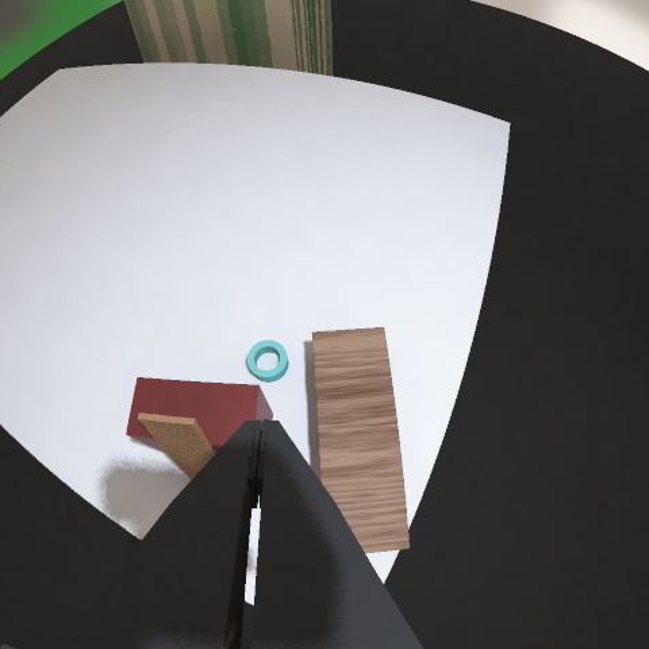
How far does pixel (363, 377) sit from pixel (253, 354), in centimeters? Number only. 14.3
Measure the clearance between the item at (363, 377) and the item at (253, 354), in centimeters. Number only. 3.2
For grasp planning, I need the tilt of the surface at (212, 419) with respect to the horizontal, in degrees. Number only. 0
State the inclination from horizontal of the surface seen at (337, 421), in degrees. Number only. 0
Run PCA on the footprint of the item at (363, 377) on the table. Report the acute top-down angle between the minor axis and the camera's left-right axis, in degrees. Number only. 3
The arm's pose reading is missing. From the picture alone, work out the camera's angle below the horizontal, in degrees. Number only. 62
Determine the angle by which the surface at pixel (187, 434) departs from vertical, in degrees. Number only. 12
